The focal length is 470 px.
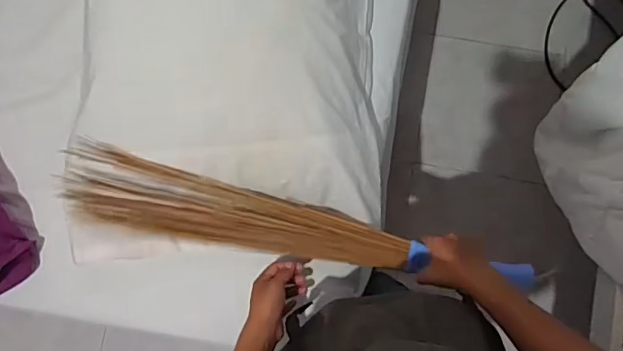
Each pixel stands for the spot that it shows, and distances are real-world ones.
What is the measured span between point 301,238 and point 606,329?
0.456 metres

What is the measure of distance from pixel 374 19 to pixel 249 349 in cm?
52.3

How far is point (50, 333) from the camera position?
1.331 m

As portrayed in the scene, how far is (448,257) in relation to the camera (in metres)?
0.609

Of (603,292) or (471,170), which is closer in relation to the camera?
(603,292)

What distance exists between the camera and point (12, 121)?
2.424ft

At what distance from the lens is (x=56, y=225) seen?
28.42 inches

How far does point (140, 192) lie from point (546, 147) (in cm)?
69.3

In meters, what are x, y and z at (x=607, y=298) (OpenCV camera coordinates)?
(0.426, 0.177, 0.676)

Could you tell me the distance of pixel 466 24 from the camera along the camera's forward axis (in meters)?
1.421

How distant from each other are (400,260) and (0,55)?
2.280 feet

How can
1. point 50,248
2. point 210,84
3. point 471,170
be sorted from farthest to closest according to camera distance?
1. point 471,170
2. point 50,248
3. point 210,84

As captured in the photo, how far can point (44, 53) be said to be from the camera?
2.479 ft

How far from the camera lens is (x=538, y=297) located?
1342 mm

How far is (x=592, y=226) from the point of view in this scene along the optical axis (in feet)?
2.271

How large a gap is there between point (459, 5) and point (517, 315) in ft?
3.847

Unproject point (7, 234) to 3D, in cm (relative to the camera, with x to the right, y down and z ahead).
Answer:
(-43.3, 8.4, 66.8)

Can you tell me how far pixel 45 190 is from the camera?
73.5 centimetres

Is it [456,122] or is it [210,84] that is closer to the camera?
[210,84]

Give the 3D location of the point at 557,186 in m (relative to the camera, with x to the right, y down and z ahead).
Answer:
(0.412, 0.018, 0.784)

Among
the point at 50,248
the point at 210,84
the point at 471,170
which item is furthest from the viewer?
the point at 471,170

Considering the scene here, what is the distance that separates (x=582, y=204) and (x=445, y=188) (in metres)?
0.648

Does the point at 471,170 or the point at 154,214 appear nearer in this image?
the point at 154,214
